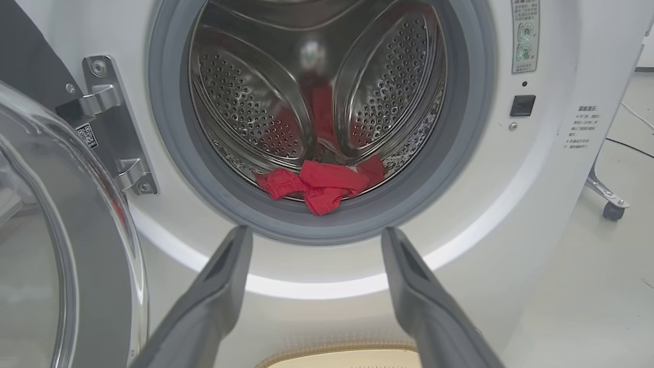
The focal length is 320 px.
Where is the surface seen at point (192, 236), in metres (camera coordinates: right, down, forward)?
(-0.161, 0.063, 0.381)

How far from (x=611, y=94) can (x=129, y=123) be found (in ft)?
1.472

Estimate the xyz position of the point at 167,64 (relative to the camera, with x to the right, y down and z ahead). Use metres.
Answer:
(-0.142, -0.106, 0.289)

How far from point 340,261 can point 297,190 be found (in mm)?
106

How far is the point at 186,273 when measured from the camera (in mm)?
383

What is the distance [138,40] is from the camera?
0.276m

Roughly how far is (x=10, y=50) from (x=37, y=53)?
20mm

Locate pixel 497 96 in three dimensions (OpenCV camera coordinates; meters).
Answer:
(0.164, -0.084, 0.314)

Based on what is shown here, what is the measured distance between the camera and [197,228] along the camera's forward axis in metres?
0.377

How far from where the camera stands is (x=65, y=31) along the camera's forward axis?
0.259m

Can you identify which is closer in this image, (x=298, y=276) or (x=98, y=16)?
(x=98, y=16)

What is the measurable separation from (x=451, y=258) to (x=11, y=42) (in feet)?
1.451

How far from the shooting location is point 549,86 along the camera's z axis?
30.6 cm

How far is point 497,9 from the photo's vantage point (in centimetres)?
28.0

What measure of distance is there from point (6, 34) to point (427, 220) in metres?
0.396

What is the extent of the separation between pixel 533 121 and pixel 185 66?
338 mm

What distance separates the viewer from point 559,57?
0.293m

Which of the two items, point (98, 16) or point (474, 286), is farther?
point (474, 286)

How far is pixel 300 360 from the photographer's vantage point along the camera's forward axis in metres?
0.445

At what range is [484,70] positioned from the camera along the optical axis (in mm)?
301

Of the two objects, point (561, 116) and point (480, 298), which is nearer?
point (561, 116)
